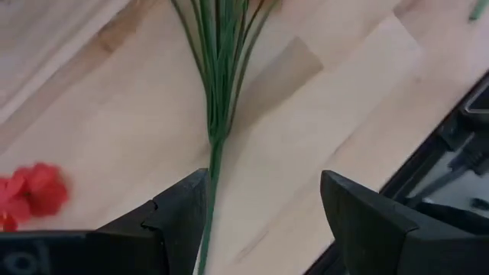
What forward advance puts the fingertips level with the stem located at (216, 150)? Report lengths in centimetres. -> 6.5 cm.
